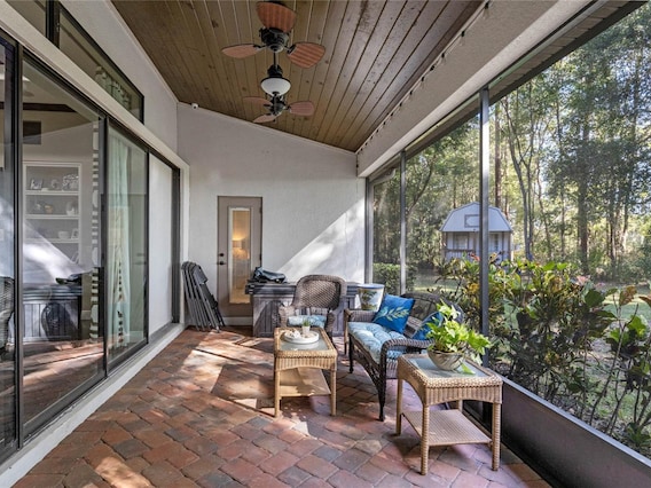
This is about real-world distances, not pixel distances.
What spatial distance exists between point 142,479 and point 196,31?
11.8ft

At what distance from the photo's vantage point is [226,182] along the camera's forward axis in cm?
569

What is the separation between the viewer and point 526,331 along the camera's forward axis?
7.90ft

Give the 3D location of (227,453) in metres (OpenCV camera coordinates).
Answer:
(-0.62, 1.31, 2.19)

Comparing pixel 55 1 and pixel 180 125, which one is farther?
pixel 180 125

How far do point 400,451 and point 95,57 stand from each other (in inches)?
151

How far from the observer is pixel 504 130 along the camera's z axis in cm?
262

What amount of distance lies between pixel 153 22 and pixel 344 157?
3485 mm

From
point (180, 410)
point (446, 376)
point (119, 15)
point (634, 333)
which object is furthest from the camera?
point (119, 15)

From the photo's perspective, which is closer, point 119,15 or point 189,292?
point 119,15

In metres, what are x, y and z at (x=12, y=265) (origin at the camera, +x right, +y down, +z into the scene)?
(-1.82, 0.12, 1.97)

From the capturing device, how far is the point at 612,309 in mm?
1839

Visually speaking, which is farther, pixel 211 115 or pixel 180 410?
pixel 211 115

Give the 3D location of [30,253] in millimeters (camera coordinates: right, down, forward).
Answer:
(-2915, 96, 3359)

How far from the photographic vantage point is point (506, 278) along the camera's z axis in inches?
102

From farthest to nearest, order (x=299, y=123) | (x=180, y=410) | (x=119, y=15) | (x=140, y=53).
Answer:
(x=299, y=123) → (x=140, y=53) → (x=119, y=15) → (x=180, y=410)

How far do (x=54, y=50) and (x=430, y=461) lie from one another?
11.2 ft

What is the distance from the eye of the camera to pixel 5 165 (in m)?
1.92

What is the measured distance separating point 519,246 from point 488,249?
0.27 m

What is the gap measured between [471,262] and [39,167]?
438 cm

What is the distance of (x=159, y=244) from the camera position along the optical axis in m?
4.62

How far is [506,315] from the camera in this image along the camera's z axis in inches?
102

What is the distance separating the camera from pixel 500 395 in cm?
211
